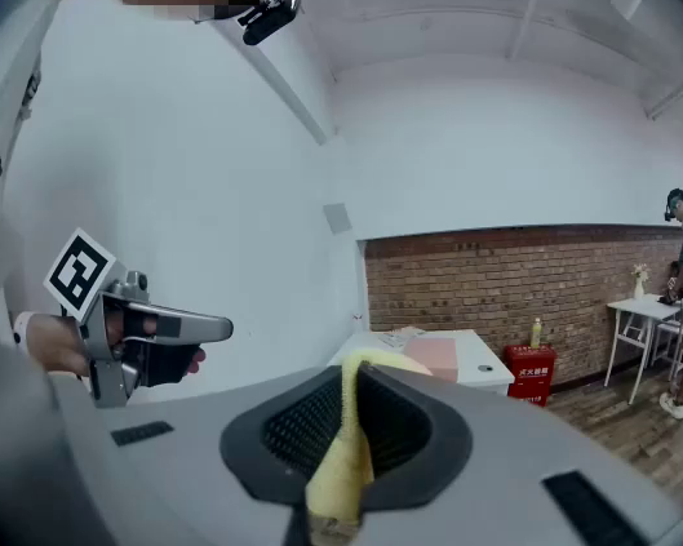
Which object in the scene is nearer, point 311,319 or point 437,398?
point 437,398

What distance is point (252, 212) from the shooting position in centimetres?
68.2

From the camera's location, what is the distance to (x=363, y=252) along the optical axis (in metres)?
1.53

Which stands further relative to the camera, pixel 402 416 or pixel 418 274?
pixel 418 274

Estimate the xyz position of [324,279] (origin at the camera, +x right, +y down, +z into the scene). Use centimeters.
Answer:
(-10.2, 4.0, 118.2)

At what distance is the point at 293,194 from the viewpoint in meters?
0.95

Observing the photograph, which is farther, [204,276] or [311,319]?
[311,319]

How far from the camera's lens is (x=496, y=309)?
1216mm

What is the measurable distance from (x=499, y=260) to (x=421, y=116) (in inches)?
49.27

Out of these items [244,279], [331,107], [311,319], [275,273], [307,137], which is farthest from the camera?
[331,107]

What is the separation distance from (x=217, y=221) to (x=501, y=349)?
1898 millimetres

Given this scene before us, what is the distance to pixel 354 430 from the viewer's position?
99mm

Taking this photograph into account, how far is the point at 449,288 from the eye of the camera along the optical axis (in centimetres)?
133.2

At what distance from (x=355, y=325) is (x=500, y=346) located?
1.14 m

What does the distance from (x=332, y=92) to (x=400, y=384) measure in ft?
7.14

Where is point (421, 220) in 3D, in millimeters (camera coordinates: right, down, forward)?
(546, -362, 1249)

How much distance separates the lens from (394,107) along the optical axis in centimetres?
126.6

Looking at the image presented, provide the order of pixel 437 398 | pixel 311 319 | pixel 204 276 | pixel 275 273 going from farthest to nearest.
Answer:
1. pixel 311 319
2. pixel 275 273
3. pixel 204 276
4. pixel 437 398

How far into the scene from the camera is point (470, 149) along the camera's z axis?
111.7cm

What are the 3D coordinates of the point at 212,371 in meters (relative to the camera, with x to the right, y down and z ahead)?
(-0.369, 0.280, 0.467)

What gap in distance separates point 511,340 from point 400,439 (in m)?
1.75

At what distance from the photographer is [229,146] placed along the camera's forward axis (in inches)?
22.47

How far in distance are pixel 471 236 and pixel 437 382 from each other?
5.055 ft
